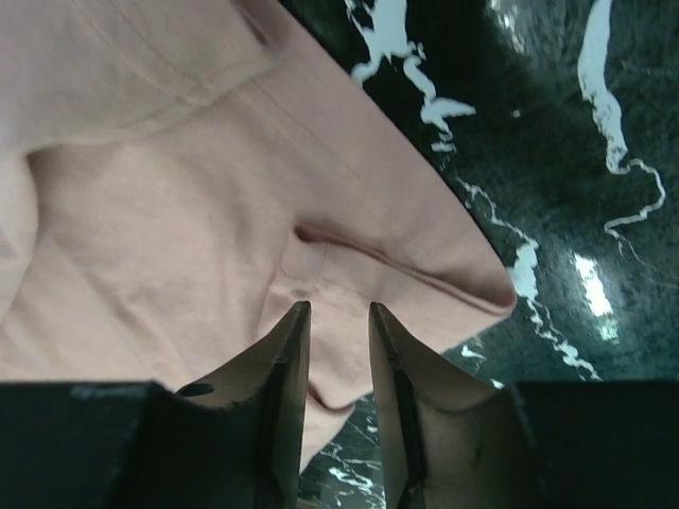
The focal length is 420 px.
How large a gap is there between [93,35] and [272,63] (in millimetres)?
41

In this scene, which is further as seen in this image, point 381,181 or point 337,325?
point 337,325

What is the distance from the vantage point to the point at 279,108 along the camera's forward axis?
117mm

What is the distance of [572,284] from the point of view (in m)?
0.149

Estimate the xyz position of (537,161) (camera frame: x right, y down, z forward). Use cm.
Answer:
(5.5, -2.8, 11.8)

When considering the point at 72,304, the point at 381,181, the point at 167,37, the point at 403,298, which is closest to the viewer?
the point at 167,37

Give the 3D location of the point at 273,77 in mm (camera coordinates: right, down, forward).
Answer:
(-19, -49, 111)

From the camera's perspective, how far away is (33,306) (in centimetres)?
20.1

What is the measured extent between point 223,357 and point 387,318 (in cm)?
10.9

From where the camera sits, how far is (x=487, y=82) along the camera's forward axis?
0.105m

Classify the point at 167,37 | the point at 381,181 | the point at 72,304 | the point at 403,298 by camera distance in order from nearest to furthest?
the point at 167,37 → the point at 381,181 → the point at 403,298 → the point at 72,304

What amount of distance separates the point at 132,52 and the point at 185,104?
16mm

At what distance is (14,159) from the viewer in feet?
0.365

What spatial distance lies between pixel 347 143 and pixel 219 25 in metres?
0.045

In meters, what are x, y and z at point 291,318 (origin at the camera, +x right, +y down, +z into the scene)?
(-0.016, 0.018, 0.128)

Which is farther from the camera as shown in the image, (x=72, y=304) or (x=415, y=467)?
(x=72, y=304)

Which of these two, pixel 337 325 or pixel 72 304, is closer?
pixel 337 325

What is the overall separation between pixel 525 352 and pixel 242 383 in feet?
0.469

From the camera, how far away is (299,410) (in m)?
0.117

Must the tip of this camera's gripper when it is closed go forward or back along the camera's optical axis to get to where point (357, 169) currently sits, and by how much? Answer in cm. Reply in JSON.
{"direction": "back", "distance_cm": 2.2}

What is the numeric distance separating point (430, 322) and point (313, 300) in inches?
1.77

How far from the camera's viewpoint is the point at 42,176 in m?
0.139

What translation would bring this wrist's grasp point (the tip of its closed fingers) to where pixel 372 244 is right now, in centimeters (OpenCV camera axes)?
(1.2, -2.4, -0.5)

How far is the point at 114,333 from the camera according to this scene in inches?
8.09

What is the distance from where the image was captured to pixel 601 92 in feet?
0.338

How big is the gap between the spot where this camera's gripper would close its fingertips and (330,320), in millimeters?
18

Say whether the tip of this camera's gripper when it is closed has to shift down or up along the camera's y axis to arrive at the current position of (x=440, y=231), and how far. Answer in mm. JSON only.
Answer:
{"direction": "up", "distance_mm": 28}
